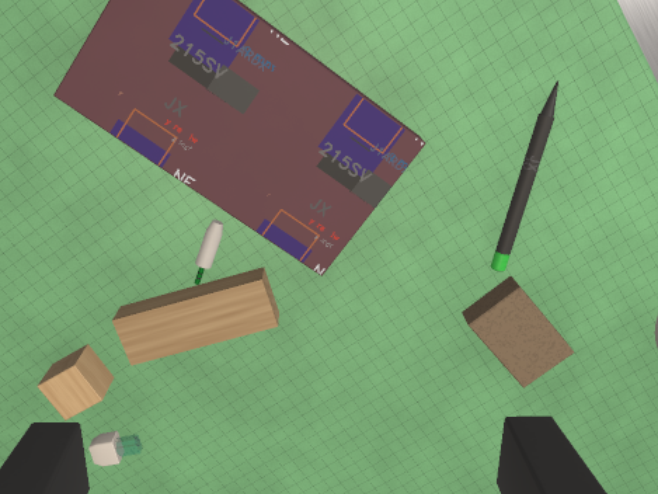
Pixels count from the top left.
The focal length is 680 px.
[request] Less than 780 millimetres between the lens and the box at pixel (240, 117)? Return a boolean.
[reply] True
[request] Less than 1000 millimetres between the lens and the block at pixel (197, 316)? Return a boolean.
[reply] True
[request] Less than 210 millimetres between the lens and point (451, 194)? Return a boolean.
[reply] False
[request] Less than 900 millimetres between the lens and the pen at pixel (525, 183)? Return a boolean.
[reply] True
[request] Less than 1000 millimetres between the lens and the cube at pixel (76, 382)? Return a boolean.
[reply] True
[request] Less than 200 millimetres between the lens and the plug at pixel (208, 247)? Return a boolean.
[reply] False
